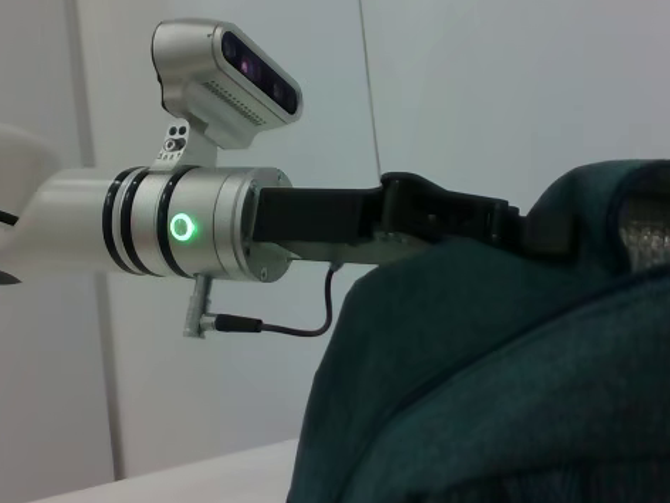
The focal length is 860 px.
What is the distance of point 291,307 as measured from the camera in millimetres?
899

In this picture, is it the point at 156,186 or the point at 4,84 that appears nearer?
the point at 156,186

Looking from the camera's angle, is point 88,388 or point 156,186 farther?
point 88,388

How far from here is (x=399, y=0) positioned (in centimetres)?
72.2

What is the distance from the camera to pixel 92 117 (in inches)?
50.46

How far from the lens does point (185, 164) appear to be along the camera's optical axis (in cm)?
43.2

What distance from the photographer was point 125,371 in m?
1.280

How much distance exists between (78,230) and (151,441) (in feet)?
2.803

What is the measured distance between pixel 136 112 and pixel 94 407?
450 millimetres

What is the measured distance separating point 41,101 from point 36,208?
883mm

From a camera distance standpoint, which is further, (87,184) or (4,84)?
(4,84)

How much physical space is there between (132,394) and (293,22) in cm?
66.3

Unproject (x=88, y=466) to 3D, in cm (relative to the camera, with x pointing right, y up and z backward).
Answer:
(-36.7, -32.0, -128.7)

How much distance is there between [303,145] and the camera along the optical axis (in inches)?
33.61

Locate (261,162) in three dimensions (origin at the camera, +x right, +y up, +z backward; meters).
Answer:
(-0.078, 0.095, -0.915)

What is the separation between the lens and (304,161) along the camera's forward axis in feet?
2.803

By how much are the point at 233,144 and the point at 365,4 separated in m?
0.339

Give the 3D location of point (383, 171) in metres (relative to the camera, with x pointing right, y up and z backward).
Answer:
(0.044, 0.072, -0.764)

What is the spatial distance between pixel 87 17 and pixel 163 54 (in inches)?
36.25

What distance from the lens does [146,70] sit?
1.120 metres

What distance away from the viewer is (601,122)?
588 mm

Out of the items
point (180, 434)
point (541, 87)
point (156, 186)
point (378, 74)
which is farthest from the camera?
point (180, 434)

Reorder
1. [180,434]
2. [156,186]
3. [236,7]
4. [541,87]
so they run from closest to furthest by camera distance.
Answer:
[156,186]
[541,87]
[236,7]
[180,434]
